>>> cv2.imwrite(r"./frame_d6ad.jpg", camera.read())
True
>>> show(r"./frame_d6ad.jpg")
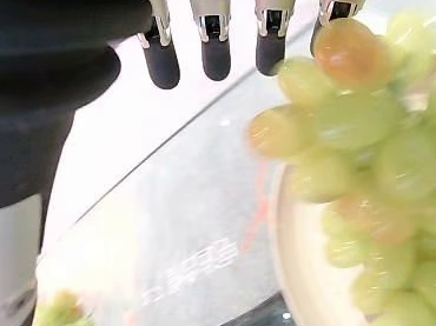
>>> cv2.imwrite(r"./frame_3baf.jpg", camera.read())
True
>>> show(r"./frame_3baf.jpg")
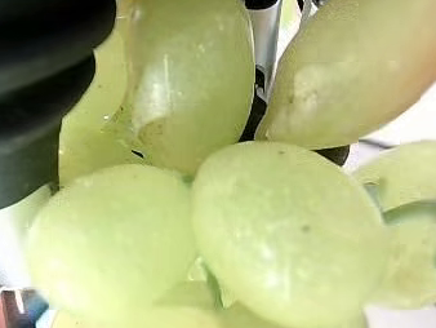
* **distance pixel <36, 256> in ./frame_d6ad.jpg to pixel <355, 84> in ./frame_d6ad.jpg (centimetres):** 10
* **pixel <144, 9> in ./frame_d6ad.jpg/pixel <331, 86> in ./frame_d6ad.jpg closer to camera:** pixel <144, 9> in ./frame_d6ad.jpg
